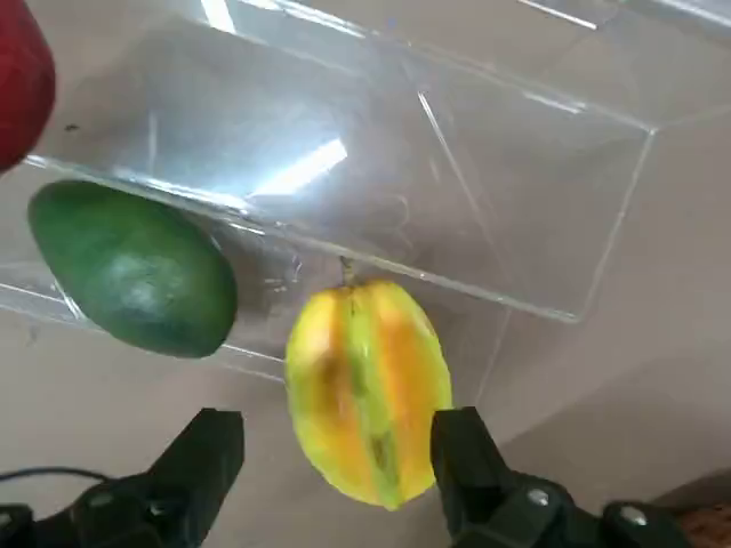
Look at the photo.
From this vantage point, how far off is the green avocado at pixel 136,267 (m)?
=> approx. 0.165 m
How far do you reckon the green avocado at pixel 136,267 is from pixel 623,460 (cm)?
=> approx. 31.1 cm
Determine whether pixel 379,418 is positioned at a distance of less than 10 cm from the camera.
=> no
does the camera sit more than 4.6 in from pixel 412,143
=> yes
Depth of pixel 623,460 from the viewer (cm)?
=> approx. 29.0 cm
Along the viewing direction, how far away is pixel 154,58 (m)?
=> approx. 0.230 m
